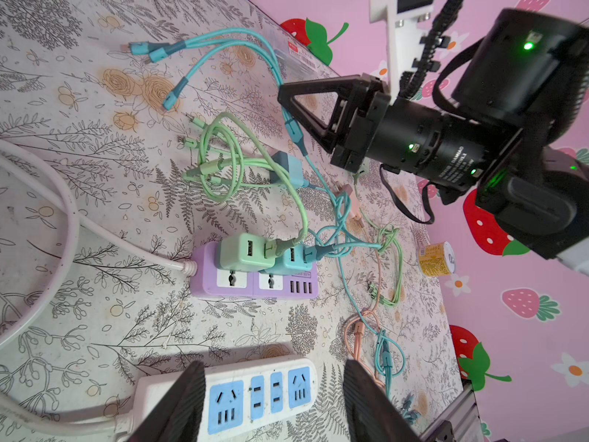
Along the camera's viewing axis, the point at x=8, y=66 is 18.6 cm out.
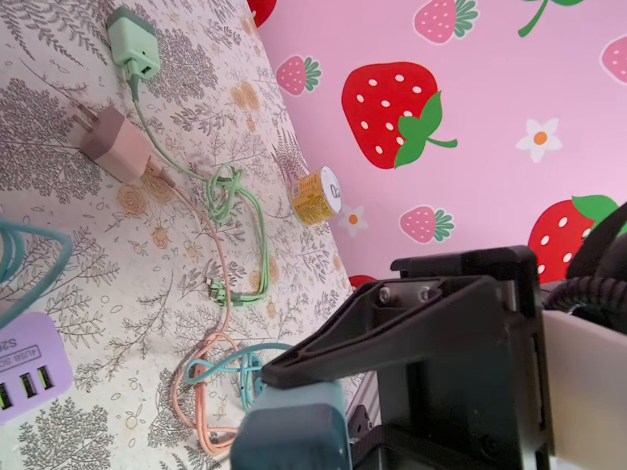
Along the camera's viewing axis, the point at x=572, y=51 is 59.5 cm out.
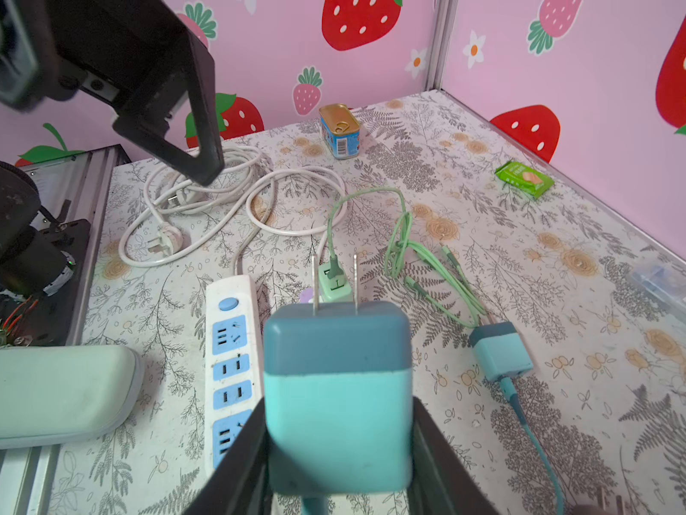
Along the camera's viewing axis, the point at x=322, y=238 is 40.5 cm out.
